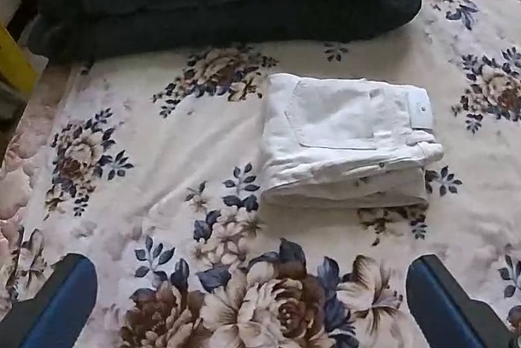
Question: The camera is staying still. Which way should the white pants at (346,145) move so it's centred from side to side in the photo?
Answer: left

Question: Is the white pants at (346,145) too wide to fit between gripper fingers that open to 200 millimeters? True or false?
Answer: true

